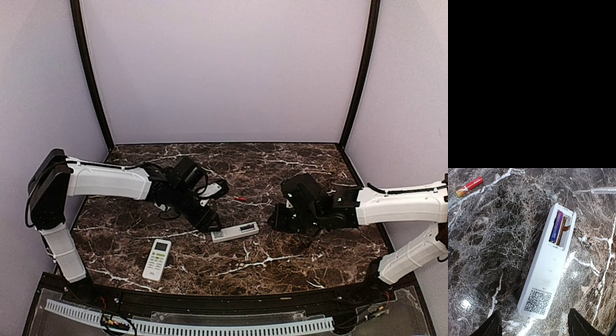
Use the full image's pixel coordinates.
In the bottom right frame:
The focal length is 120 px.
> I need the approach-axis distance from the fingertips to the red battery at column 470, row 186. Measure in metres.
0.097 metres
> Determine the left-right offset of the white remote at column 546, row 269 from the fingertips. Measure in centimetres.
1.3 centimetres to the right
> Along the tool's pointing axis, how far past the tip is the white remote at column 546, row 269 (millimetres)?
53 millimetres
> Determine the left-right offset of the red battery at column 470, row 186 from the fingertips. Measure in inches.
3.5 inches to the left
